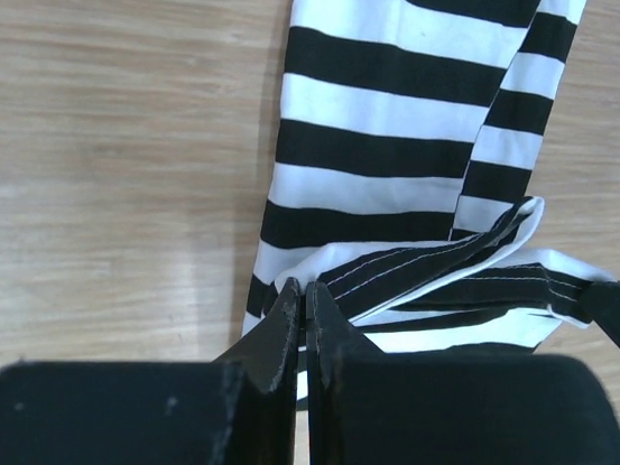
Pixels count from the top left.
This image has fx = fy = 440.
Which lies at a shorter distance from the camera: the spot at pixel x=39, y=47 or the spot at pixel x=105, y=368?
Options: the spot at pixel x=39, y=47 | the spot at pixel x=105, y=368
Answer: the spot at pixel x=105, y=368
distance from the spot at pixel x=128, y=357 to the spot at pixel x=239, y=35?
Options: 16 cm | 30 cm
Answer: 16 cm
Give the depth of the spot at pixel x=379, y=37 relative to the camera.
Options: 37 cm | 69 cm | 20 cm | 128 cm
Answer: 20 cm
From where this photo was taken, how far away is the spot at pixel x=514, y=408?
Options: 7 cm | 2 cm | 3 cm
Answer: 3 cm
